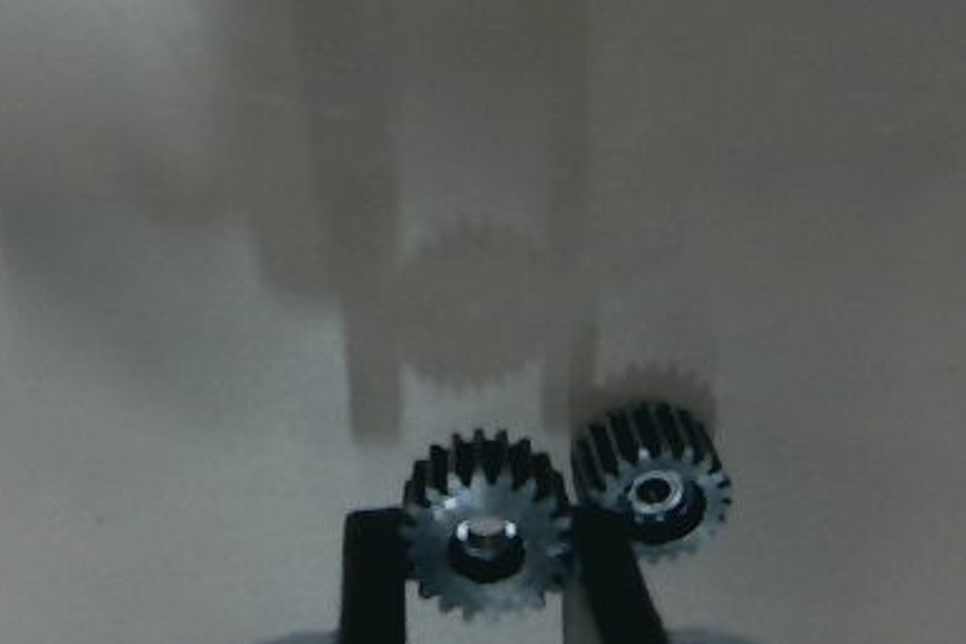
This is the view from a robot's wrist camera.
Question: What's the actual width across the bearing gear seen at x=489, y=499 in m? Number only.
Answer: 0.021

